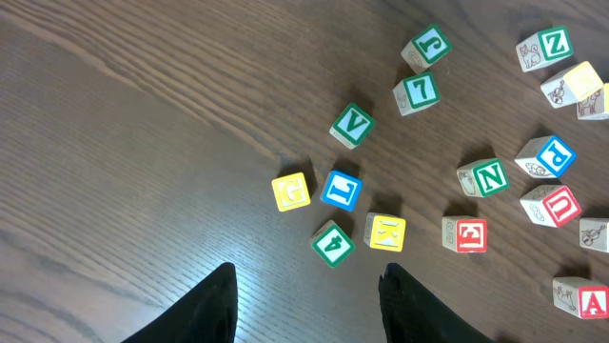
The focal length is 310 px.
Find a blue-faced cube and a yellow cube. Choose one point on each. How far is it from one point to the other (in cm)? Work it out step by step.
Blue-faced cube: pixel (546, 156), depth ≈ 29.0 cm
Yellow cube: pixel (290, 191), depth ≈ 28.3 cm
Offset across the image ≈ 24.4 cm
Depth offset = 29.0 − 28.3 = 0.7 cm
Straight-line distance = √(offset across the image² + depth offset²) = √(24.4² + 0.7²) = 24.4 cm
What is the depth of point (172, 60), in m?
0.315
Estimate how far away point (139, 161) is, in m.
0.310
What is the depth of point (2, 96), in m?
0.309
